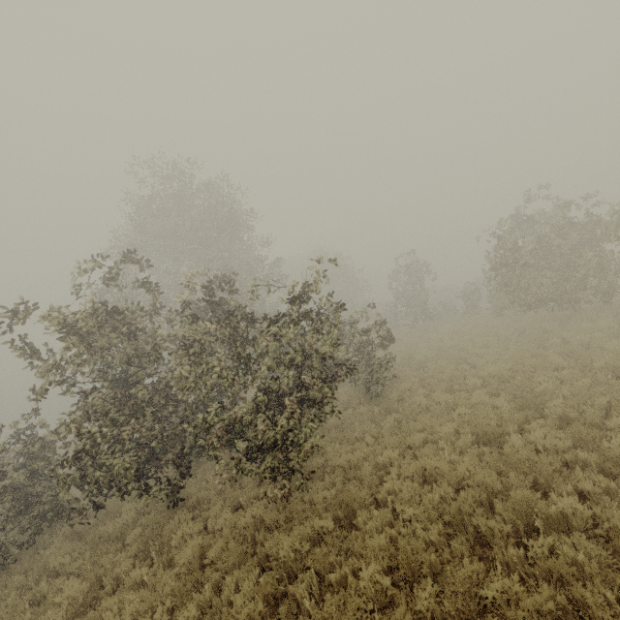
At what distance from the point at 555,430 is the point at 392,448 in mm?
3822

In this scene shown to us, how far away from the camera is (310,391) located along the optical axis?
27.1ft

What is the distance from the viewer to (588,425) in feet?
24.2

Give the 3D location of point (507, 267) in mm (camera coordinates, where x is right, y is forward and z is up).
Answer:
(10791, 16969, 2307)

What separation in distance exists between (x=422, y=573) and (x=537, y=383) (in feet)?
24.9

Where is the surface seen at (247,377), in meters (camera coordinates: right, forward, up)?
(-1.52, 7.54, -1.64)

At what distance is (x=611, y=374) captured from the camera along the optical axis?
9.28 metres

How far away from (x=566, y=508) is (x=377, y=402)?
8.16m

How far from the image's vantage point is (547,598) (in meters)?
3.87

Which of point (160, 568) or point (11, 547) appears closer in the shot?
point (160, 568)

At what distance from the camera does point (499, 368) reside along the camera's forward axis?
36.7 feet

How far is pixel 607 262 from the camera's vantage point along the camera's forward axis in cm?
1577

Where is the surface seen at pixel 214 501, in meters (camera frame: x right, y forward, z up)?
(-2.72, 8.82, -5.44)

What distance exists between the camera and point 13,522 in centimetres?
854

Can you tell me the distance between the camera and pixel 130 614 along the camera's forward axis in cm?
556

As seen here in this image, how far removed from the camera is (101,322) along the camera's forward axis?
27.0 ft

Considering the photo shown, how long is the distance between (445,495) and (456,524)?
0.63 meters

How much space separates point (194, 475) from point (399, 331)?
25.5 meters

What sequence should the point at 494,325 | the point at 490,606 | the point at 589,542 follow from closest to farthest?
the point at 490,606
the point at 589,542
the point at 494,325

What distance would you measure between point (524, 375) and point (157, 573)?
39.6 ft

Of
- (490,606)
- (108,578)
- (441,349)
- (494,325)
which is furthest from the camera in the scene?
(494,325)

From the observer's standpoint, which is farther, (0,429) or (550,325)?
(550,325)

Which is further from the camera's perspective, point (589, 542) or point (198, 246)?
point (198, 246)
